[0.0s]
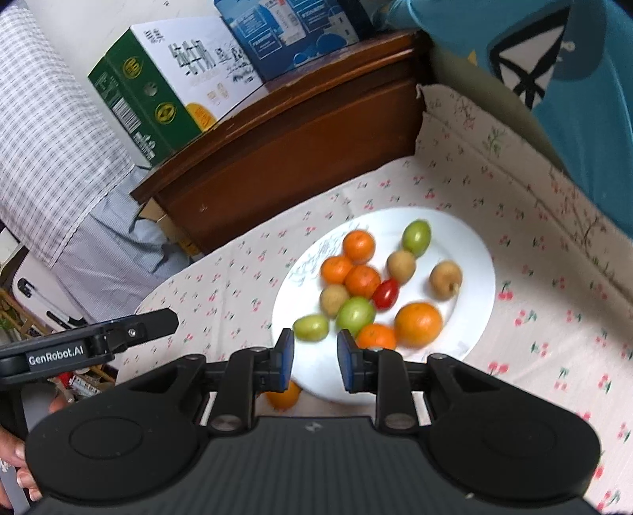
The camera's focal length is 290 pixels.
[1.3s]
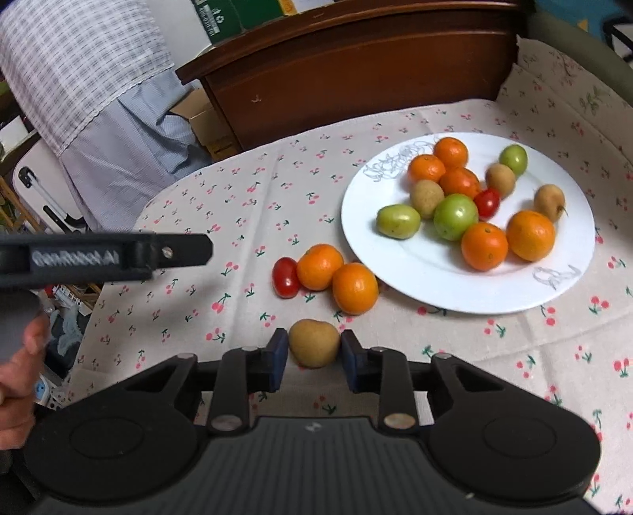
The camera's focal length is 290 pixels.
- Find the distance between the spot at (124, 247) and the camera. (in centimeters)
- It's roughly 10.9 cm from the lens.
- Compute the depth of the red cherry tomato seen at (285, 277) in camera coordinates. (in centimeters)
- About 20.5 cm from the camera.
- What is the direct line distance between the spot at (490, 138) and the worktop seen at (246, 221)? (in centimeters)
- It comes to 26.3 cm.
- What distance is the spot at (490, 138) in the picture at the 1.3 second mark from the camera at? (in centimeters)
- It's roughly 23.3 cm from the lens.
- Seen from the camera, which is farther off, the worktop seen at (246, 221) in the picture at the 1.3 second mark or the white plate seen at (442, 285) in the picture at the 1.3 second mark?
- Farther: the worktop
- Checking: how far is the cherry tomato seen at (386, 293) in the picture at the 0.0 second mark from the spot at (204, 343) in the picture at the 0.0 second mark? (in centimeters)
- roughly 22.6 cm
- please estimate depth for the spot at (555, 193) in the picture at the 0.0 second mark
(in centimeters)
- Roughly 15.3 cm.
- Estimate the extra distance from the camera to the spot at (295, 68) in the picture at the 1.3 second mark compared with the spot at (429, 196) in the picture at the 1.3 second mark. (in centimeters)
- 12.9 cm more distance.
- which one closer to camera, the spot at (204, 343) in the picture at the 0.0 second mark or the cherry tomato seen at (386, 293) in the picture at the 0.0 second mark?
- The cherry tomato seen at (386, 293) in the picture at the 0.0 second mark is in front.
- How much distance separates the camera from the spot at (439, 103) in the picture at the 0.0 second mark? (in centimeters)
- 28.2 cm, roughly.
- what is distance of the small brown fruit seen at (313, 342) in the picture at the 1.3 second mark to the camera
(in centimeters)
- I'd say 14.0 cm.
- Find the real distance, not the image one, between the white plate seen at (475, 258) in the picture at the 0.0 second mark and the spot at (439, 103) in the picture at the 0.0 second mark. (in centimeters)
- Straight line: 19.4 cm.
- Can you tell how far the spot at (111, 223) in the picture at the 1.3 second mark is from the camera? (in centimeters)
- It's 58.0 cm away.
